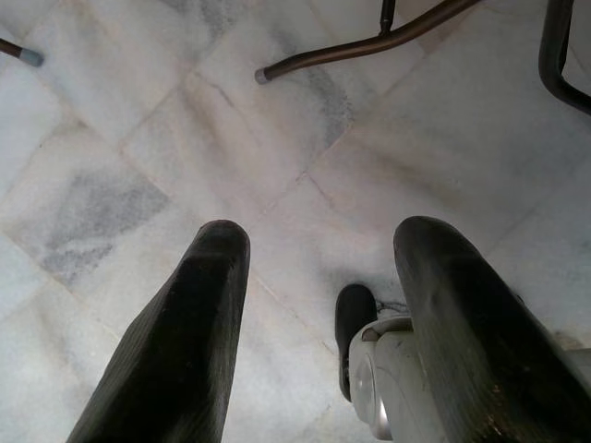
> Find the distance between the point at <175, 122> and the camera. (in mm) No need to be exact.
650 millimetres
> How far is the point at <379, 133> from the point at <175, 122> in mm? No need to be exact.
353 millimetres
> How far is the point at <323, 213> from me, looking through this camera in mm? No need to be exact.
639 millimetres
> I need to know: is the point at <283, 93> over 1000 millimetres from the camera?
no
